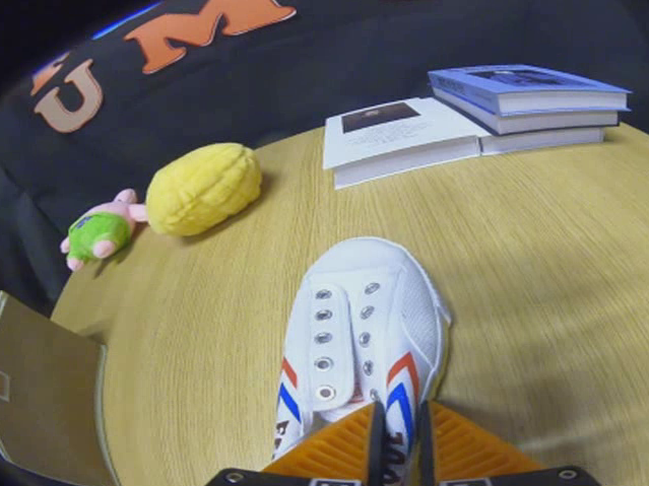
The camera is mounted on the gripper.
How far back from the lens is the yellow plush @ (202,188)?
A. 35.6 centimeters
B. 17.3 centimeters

A.

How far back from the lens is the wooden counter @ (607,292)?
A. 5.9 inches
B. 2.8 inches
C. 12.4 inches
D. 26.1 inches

A.

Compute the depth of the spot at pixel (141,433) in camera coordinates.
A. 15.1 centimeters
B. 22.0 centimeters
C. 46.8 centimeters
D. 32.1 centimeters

B.

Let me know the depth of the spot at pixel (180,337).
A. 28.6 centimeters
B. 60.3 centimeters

A.

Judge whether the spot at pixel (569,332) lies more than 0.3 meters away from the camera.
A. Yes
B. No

B.

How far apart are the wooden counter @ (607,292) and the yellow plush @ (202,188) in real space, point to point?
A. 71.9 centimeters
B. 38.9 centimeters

B.

